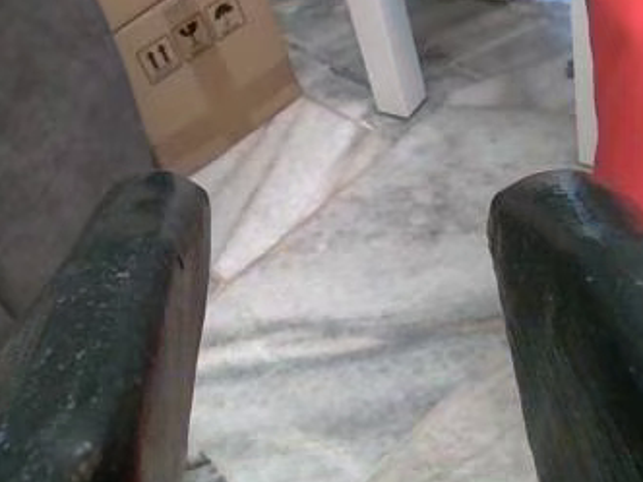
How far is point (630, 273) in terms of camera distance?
7.2 cm

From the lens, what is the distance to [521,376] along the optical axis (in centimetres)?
9.9

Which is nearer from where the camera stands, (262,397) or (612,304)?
(612,304)

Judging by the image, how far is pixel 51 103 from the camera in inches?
26.13

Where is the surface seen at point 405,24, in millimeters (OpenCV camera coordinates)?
(100, -259, 917)

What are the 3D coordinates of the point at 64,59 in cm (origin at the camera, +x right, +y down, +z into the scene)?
(-22.0, -15.6, 65.3)

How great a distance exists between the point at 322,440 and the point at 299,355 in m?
0.10

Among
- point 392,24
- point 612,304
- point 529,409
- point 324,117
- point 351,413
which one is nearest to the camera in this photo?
point 612,304

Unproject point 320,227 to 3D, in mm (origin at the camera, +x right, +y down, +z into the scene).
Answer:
(-2, -17, 919)

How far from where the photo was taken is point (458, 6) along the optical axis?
113.6 cm

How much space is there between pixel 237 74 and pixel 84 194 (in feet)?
1.14

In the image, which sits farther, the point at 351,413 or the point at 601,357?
the point at 351,413

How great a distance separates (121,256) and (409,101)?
93.8cm

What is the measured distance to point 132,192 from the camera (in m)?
0.09

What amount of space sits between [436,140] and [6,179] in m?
0.51

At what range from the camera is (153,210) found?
83 mm

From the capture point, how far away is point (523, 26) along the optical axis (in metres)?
1.06

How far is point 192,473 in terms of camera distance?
0.76 metres

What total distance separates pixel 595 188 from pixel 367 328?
728 mm

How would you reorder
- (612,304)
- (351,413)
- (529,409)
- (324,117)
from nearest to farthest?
(612,304) < (529,409) < (351,413) < (324,117)

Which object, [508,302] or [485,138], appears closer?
[508,302]

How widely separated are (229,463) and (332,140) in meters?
0.44

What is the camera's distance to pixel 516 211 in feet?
0.31
